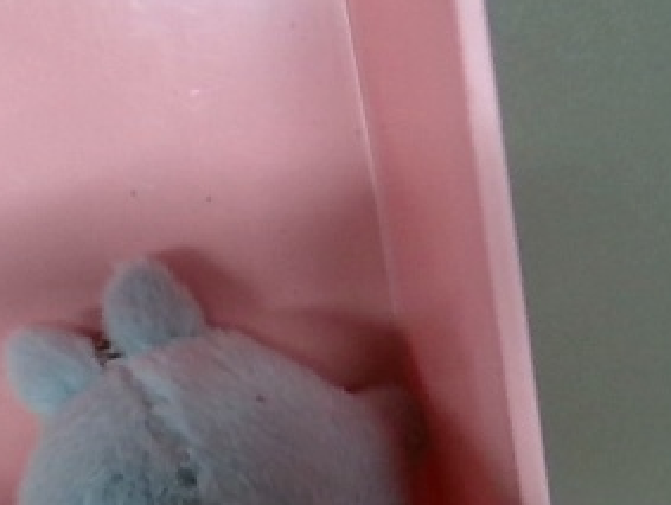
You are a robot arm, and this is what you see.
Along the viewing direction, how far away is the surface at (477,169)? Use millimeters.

135 millimeters

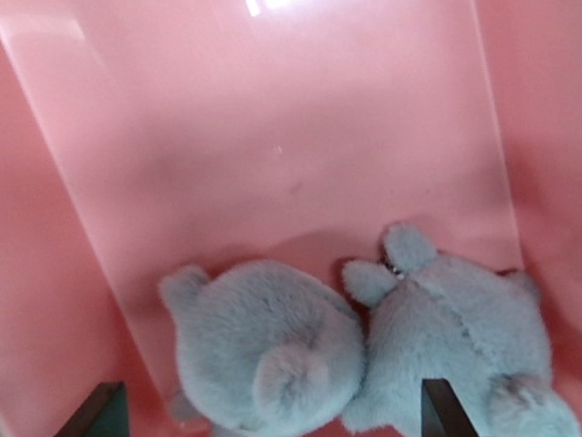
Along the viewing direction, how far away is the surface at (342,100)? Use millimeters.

254 millimeters

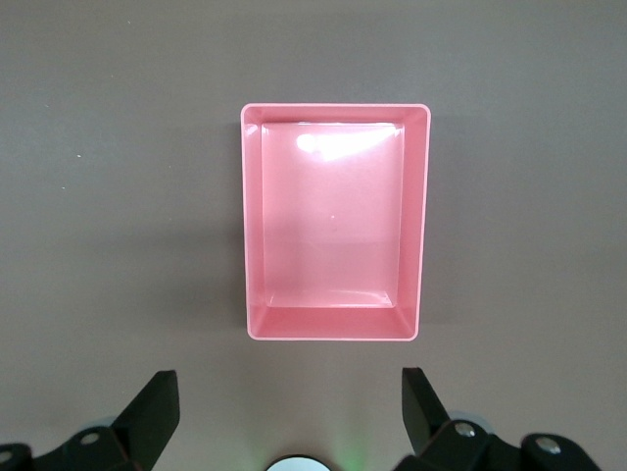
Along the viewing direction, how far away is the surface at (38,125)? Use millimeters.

580 millimeters

